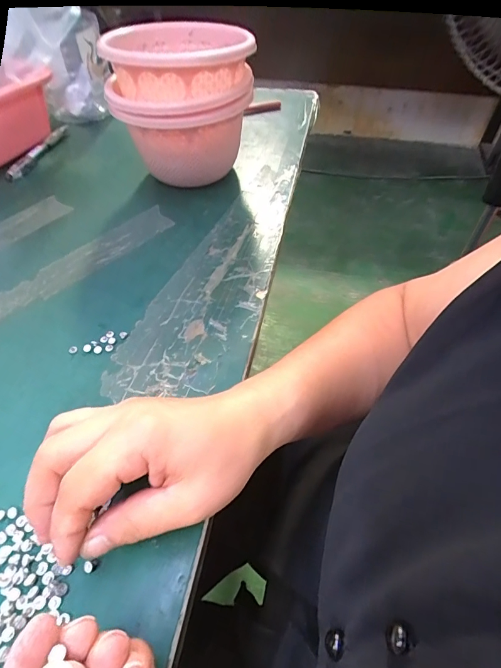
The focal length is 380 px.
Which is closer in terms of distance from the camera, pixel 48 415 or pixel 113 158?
pixel 48 415

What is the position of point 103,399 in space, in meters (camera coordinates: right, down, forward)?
(-0.104, 0.047, 0.269)

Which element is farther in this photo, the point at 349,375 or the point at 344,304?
the point at 344,304

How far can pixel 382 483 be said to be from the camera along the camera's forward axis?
0.188 metres

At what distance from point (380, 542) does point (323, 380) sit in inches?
3.81

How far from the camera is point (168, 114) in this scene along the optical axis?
0.344 m

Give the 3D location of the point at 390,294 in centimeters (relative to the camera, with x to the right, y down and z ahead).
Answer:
(12.1, -3.4, 32.6)

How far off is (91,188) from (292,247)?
1.046 metres

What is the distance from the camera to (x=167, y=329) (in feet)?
1.007

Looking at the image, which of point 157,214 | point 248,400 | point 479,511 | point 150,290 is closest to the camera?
point 479,511

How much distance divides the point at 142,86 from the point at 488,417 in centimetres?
36.6

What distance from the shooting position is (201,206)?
413mm

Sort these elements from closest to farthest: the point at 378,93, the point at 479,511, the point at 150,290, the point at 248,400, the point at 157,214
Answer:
the point at 479,511, the point at 248,400, the point at 150,290, the point at 157,214, the point at 378,93

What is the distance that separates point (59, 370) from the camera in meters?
0.286

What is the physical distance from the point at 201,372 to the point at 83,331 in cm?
10.8

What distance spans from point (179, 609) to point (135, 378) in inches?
5.77

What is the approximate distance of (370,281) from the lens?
139.8 cm

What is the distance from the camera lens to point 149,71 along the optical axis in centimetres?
32.5

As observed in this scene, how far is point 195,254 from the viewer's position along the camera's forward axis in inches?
14.16

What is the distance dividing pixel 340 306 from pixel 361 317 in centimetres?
103.0

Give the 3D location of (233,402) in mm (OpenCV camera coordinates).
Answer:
(-9, 39, 214)

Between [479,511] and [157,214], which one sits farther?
[157,214]

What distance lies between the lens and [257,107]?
54.5 cm
